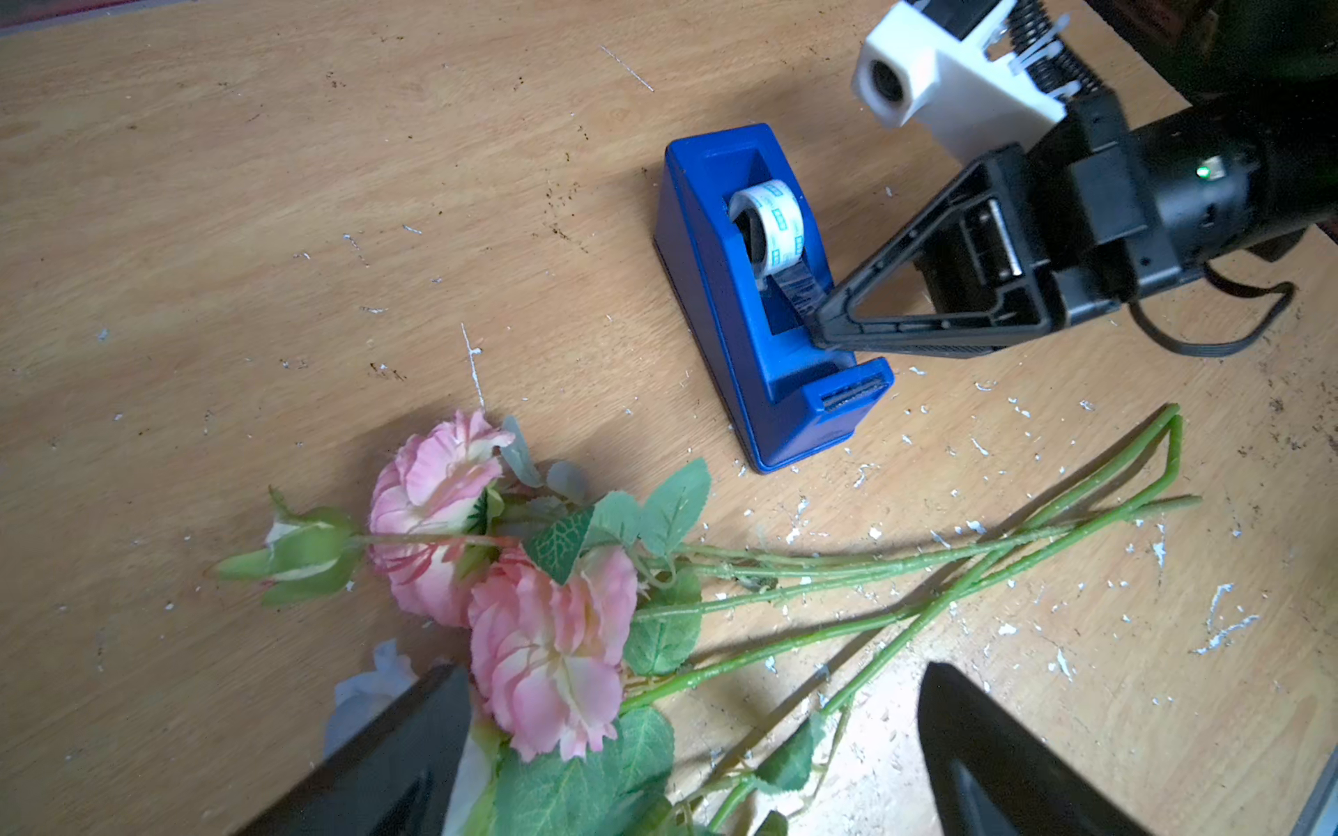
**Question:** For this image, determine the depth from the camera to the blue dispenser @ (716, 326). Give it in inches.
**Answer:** It's roughly 9.1 in from the lens.

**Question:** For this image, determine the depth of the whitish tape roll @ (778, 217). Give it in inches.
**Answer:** It's roughly 8.1 in from the lens.

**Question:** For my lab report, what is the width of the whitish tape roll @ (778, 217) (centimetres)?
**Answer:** About 2.6 cm, judging by the image.

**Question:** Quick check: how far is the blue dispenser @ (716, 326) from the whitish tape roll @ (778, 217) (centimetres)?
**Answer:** Somewhere around 5.4 cm.

